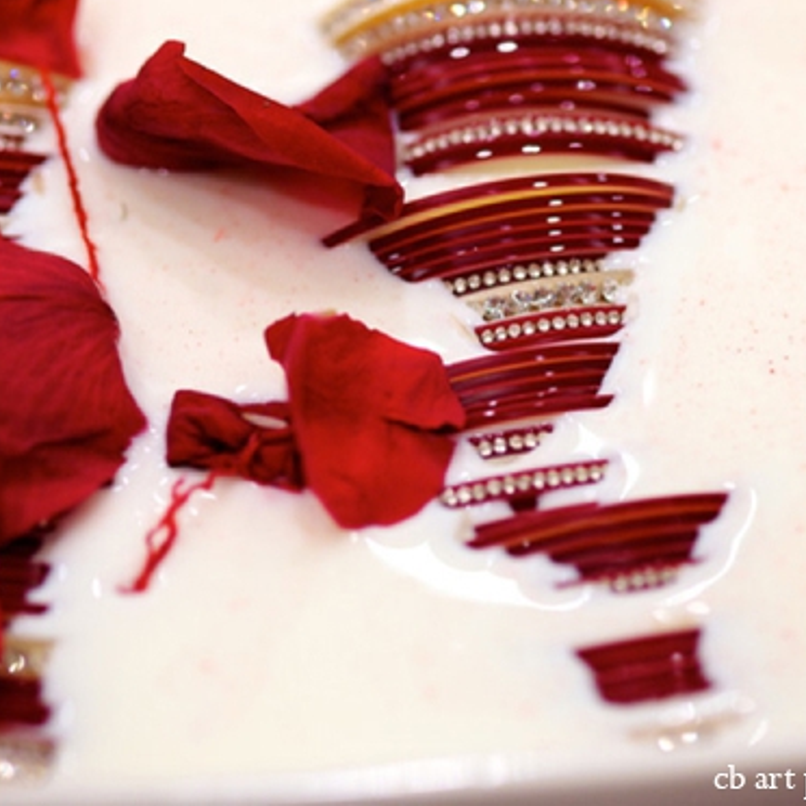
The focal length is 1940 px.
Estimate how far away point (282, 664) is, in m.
0.245
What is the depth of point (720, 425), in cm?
25.9
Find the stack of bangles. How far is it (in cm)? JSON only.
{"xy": [538, 237], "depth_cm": 26.8}
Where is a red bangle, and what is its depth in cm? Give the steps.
Location: (514, 193)
Endpoints: (323, 241), (670, 185)
Apparent size = sqrt((670 - 323)^2 + (241 - 185)^2) = 351 px
True size ≈ 4.9 cm
Depth = focal length * true size / apparent size = 1940 * 4.9 / 351 = 27.1 cm
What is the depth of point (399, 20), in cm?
28.3
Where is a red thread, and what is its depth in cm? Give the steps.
Location: (72, 178)
Endpoints: (44, 70), (98, 284)
Apparent size = sqrt((98 - 44)^2 + (284 - 70)^2) = 221 px
True size ≈ 3.1 cm
Depth = focal length * true size / apparent size = 1940 * 3.1 / 221 = 27.2 cm
